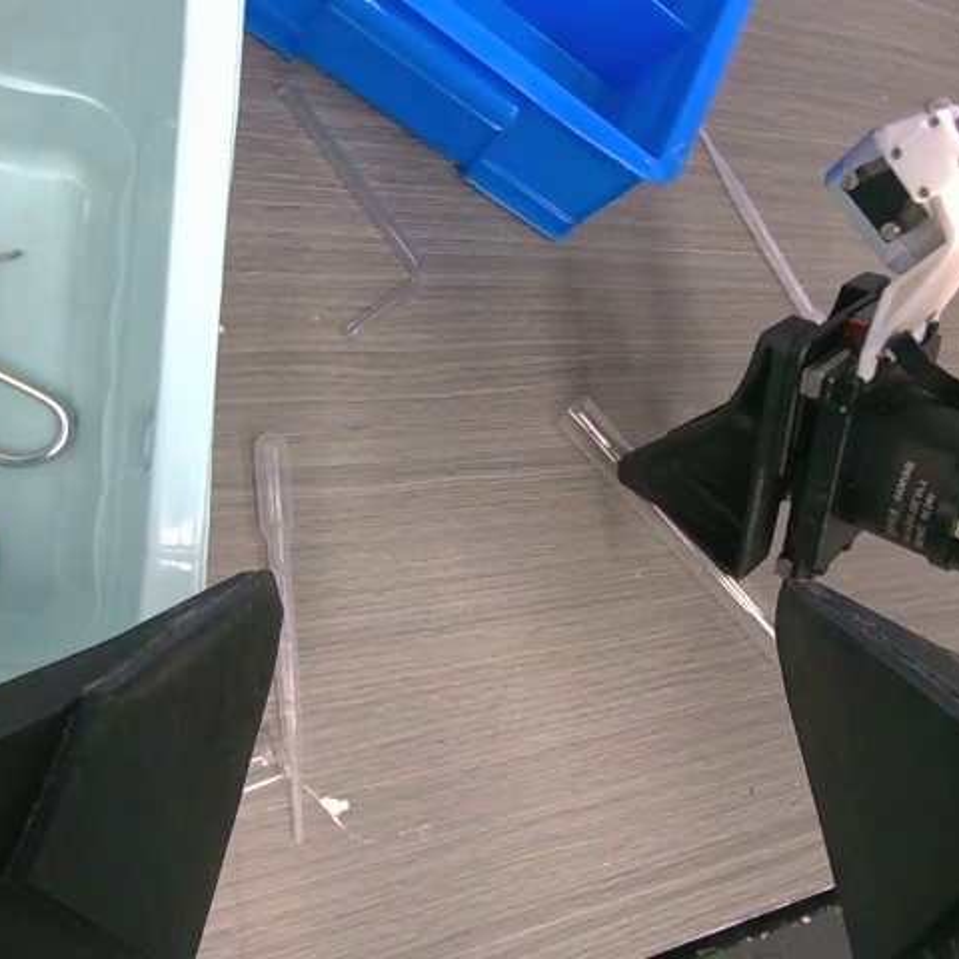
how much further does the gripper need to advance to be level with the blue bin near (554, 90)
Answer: 0.220 meters
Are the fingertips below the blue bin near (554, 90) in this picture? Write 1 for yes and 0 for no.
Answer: 1
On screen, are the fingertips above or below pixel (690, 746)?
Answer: above
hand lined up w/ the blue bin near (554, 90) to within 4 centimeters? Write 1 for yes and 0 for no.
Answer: 1
